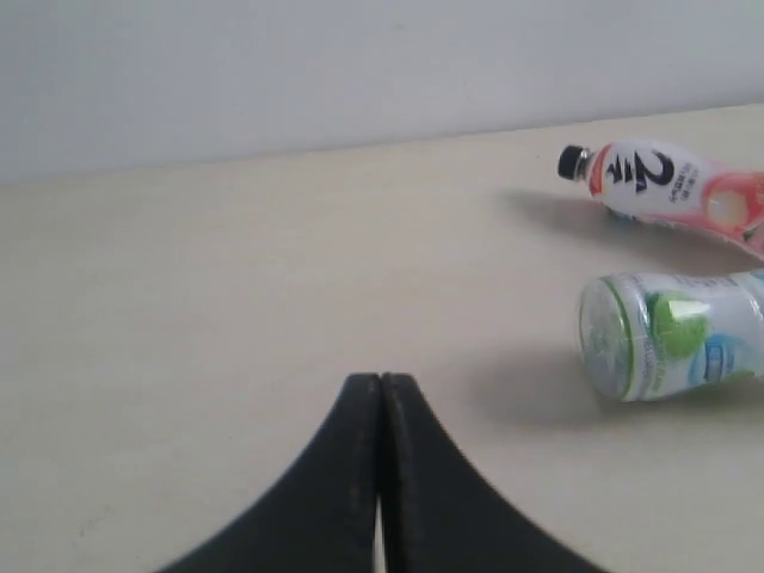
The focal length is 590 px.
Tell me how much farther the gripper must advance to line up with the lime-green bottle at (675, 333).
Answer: Around 17.7 centimetres
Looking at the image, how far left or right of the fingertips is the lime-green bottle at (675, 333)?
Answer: Right 15.3 centimetres
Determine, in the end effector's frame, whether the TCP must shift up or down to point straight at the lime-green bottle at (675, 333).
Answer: Down
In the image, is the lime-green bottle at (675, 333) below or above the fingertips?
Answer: Above
